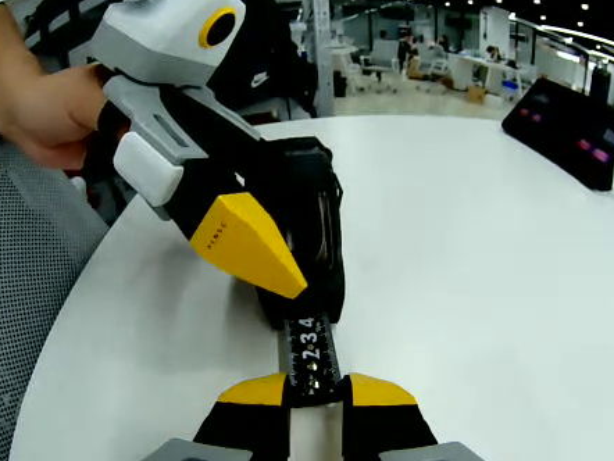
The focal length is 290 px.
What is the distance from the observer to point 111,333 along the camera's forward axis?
6.52 inches

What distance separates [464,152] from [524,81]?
4975 millimetres

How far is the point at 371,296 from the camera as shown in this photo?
184mm

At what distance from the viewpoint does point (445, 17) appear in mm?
4106

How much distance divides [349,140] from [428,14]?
5956 millimetres

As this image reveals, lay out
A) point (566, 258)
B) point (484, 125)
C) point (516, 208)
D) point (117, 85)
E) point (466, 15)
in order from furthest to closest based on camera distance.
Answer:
1. point (466, 15)
2. point (484, 125)
3. point (516, 208)
4. point (566, 258)
5. point (117, 85)

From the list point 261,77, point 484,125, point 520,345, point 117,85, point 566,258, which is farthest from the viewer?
point 261,77

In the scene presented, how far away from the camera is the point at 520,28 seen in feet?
10.845

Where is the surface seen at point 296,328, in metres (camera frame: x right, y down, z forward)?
(-0.005, 0.049, 0.142)

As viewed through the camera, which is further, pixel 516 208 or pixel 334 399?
pixel 516 208

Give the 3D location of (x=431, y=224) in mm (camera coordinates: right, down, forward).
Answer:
(107, -5, 239)

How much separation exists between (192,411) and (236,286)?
0.307 ft

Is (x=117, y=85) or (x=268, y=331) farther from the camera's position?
(x=268, y=331)

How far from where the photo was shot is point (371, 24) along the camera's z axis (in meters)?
4.445

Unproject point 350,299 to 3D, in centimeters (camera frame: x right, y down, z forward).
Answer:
(2.8, 4.4, 18.4)

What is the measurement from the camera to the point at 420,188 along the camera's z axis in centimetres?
29.1

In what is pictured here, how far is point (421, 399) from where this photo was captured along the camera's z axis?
0.124m

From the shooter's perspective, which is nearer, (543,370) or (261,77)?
(543,370)

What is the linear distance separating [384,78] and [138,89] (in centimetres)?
502.1

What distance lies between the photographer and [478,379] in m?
0.126

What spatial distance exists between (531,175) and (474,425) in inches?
13.38

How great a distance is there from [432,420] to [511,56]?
593.0 centimetres

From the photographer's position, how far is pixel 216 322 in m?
0.175
